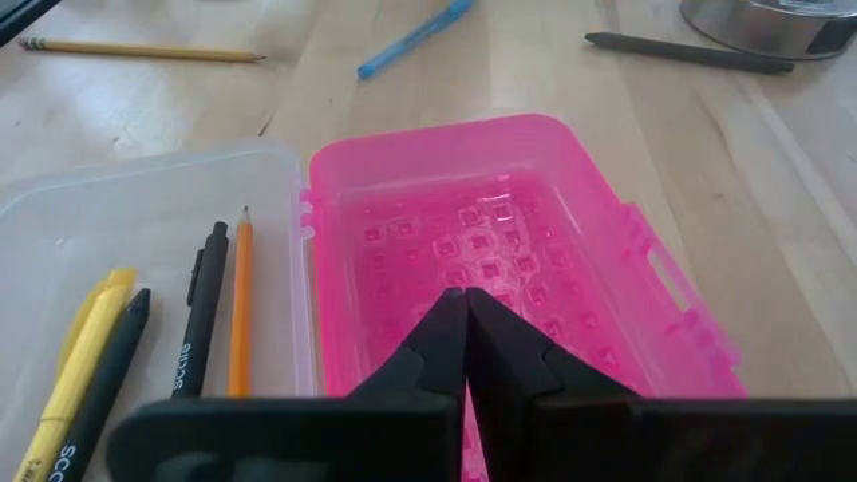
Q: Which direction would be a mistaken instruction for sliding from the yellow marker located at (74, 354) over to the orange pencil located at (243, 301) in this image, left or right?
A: left
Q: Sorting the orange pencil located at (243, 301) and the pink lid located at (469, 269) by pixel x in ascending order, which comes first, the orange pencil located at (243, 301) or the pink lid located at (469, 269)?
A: the orange pencil
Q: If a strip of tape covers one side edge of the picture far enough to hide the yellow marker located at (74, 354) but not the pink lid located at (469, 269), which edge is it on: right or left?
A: left
